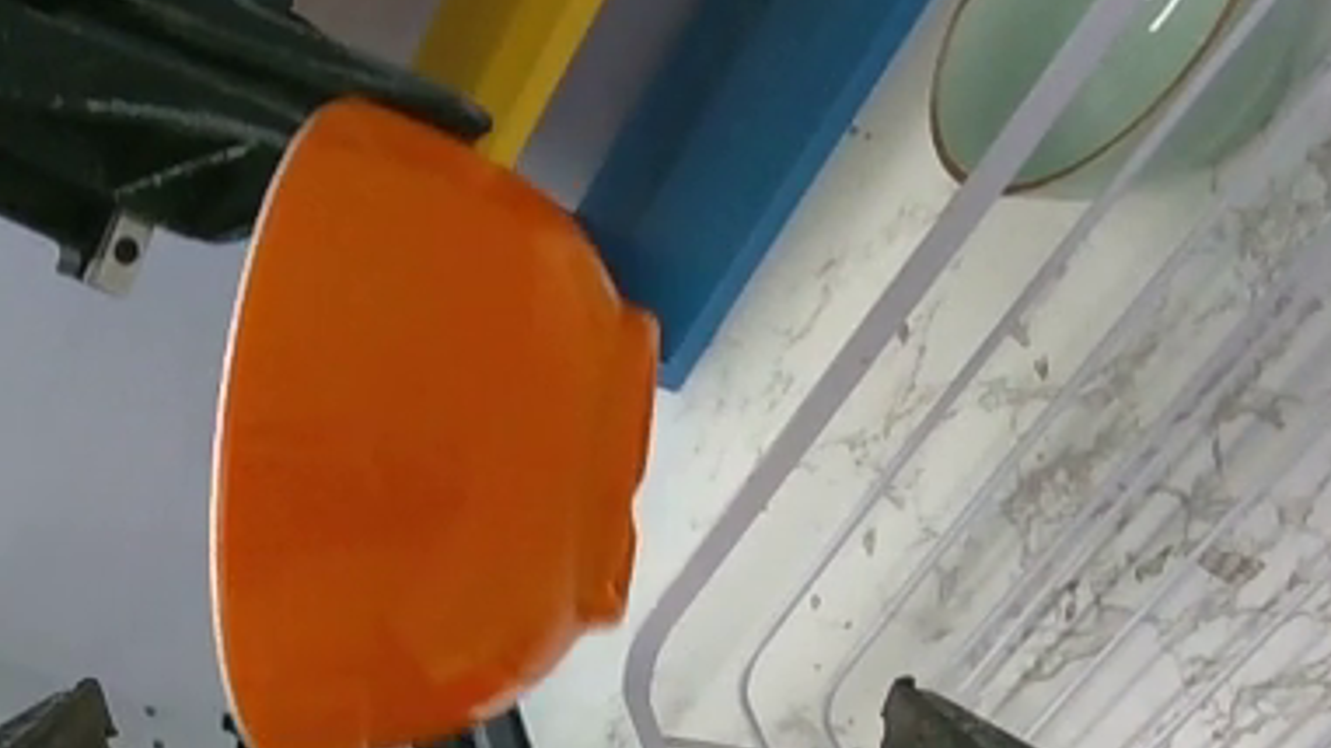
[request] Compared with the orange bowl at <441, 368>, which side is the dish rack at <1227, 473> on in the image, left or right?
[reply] right
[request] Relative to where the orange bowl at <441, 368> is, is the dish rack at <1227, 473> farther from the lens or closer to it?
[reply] farther
